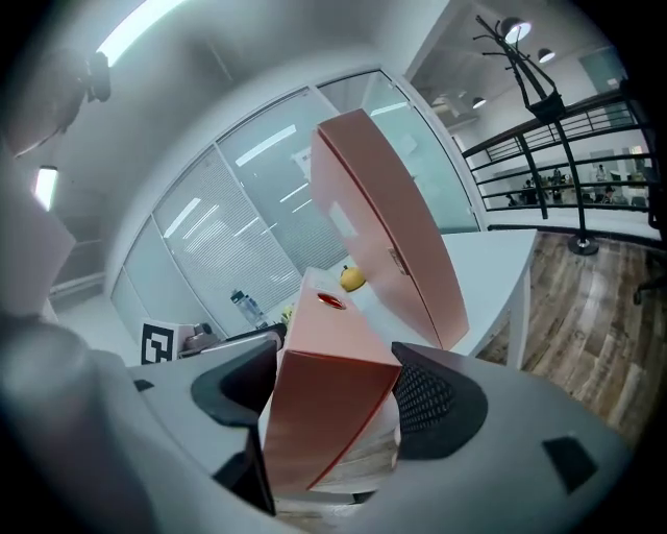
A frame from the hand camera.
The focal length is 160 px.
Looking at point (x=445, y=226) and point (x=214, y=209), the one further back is point (x=445, y=226).
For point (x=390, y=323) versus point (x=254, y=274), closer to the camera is point (x=390, y=323).
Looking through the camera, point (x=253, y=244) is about 1.33 m away.
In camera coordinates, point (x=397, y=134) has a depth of 1.64 m.
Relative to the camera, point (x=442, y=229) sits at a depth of 2.10 m.
